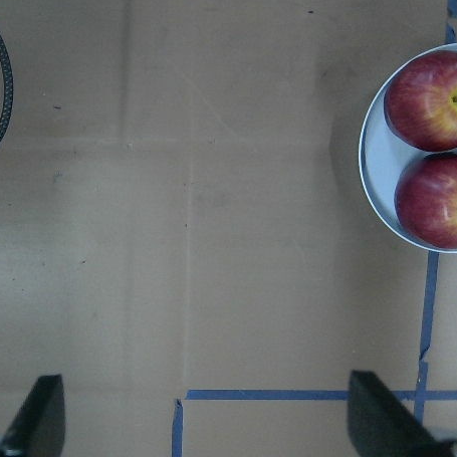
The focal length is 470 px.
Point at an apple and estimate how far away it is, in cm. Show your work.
Position in the image: (435, 100)
Opposite edges: (435, 50), (435, 151)
Span in the image = 151 - 50 = 101 px
Real span ~ 7.8 cm
Depth = focal length * real span / span in the image = 470 * 7.8 / 101 = 36.3 cm
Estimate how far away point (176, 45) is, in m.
0.409
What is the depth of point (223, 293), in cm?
43.6
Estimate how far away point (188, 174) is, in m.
0.423
